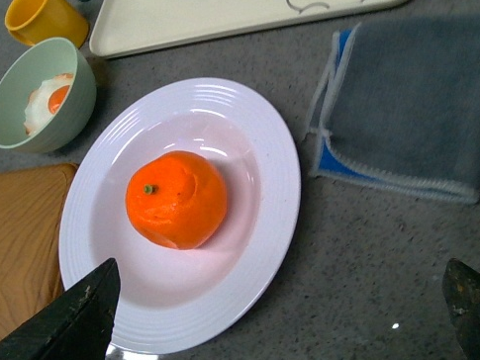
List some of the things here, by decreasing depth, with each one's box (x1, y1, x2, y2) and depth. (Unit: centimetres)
- fried egg toy: [24, 73, 73, 135]; 44.4 cm
- white plate: [59, 79, 301, 354]; 28.3 cm
- orange tangerine: [126, 150, 228, 249]; 27.1 cm

